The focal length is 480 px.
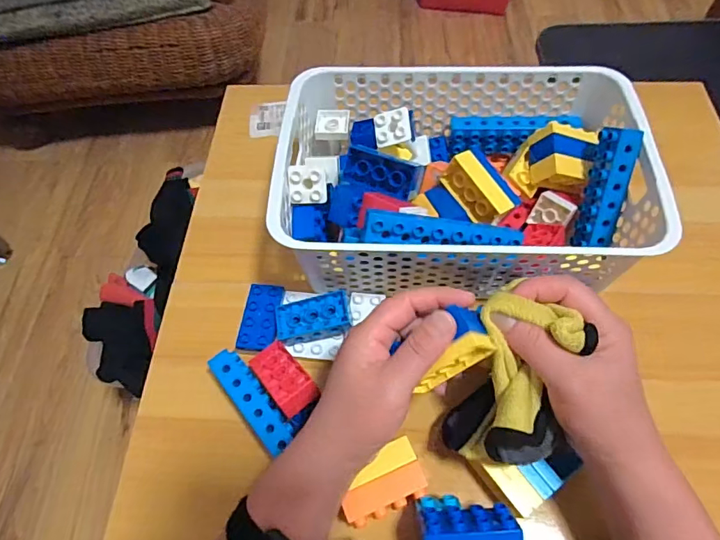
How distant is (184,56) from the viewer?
3.425 feet

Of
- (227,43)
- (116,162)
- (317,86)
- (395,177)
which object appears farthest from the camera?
(116,162)

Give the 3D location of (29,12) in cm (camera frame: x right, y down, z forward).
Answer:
(-67.5, -52.5, 97.3)

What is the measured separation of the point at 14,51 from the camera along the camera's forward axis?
1004mm

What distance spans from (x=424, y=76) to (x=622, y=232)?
0.230m

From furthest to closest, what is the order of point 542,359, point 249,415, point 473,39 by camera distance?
point 473,39
point 249,415
point 542,359

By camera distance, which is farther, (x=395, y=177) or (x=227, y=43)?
(x=227, y=43)

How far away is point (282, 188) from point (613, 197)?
28.3cm

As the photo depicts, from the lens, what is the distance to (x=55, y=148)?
4.342 ft

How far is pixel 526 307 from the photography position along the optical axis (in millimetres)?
303

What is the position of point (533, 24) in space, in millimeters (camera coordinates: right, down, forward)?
(558, -794, 1537)

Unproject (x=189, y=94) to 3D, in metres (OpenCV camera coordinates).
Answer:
(-0.391, -0.400, 1.090)

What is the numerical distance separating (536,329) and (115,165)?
4.127ft

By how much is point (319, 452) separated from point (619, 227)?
31.7cm

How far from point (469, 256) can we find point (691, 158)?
1.113 ft

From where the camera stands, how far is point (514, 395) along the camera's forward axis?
0.988ft

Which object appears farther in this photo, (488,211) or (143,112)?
(143,112)

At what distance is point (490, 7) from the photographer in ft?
5.137

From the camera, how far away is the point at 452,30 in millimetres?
1559

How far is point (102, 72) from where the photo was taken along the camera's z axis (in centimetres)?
106.0

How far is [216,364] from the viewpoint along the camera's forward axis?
15.74 inches

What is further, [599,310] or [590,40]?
[590,40]

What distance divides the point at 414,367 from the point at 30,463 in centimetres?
90.4
